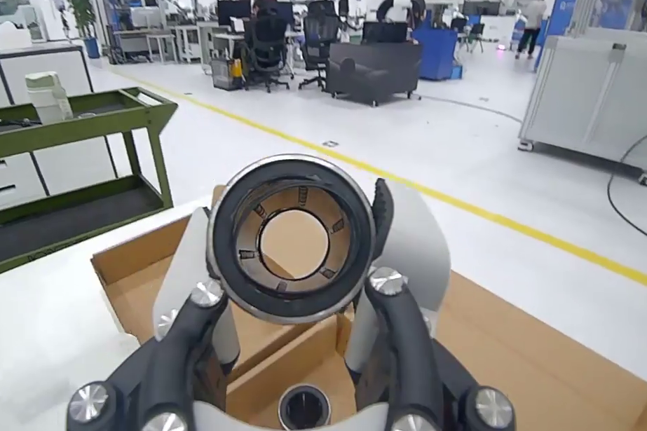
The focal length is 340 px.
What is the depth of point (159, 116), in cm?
93.7
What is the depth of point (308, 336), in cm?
40.2
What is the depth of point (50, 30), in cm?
583.0
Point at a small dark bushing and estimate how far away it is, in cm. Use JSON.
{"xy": [303, 406], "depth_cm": 33.9}
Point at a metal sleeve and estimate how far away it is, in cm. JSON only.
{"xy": [291, 302], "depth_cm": 10.8}
